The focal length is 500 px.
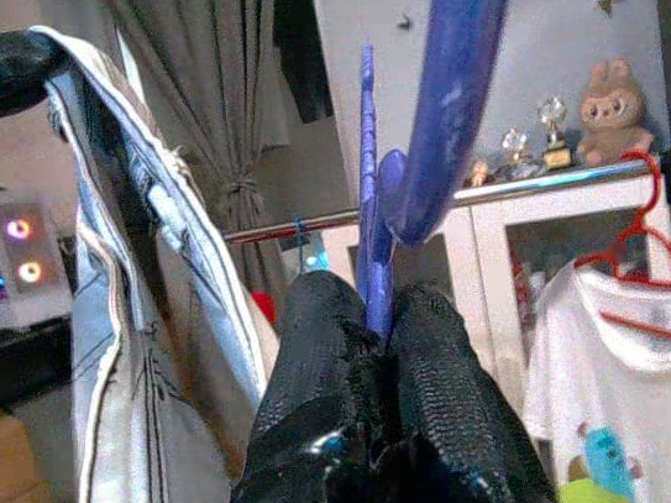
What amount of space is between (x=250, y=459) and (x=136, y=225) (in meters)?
0.20

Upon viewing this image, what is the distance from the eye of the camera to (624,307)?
54.6cm

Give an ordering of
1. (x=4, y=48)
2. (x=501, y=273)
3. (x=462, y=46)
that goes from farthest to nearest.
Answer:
(x=501, y=273)
(x=4, y=48)
(x=462, y=46)

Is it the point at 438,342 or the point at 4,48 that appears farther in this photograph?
the point at 4,48

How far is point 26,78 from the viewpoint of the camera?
0.24 metres

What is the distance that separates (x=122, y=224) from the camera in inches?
8.93

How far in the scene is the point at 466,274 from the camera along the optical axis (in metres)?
1.04

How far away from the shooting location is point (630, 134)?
1.02m

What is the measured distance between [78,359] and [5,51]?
16.2cm

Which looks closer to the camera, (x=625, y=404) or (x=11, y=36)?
(x=11, y=36)

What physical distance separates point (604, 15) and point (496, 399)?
1254 mm

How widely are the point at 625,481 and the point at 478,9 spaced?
0.69 m

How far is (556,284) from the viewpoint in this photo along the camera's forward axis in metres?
0.64

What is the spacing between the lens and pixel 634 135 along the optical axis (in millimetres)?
1014

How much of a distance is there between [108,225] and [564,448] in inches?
26.45

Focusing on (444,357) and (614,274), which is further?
(614,274)

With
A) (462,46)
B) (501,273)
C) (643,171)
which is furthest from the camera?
(501,273)

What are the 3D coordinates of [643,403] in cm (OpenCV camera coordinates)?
(33.9, 16.8, 54.7)

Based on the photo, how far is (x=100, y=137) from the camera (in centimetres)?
23.2

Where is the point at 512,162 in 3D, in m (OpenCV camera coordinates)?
(0.409, -0.206, 1.153)

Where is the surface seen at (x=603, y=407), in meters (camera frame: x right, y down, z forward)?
(0.325, 0.189, 0.602)

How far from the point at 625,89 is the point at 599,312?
670mm

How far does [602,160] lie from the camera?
1.05 m
